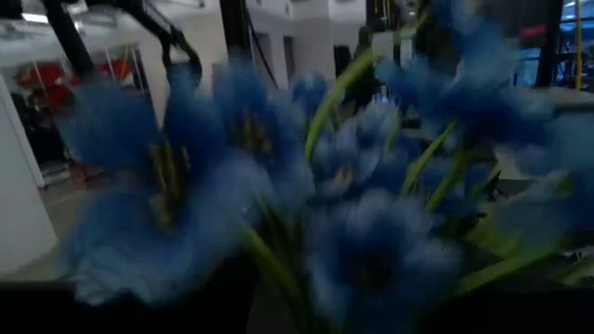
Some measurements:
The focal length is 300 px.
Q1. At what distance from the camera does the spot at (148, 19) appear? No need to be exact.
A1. 2ft.

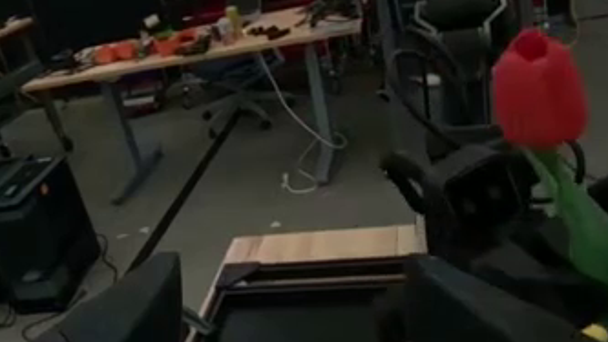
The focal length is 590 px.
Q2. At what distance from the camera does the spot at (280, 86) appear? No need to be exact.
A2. 14ft.

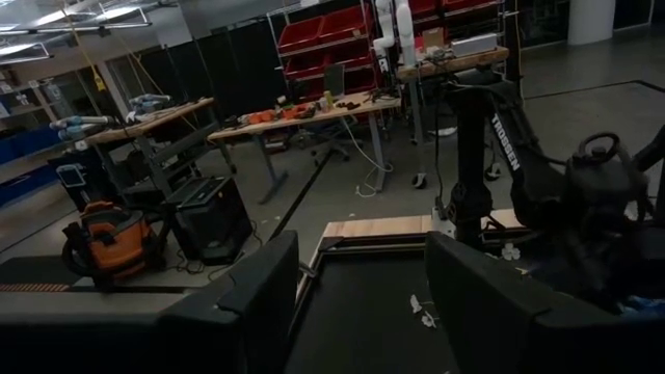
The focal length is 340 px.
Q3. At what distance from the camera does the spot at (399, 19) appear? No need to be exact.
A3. 8ft.

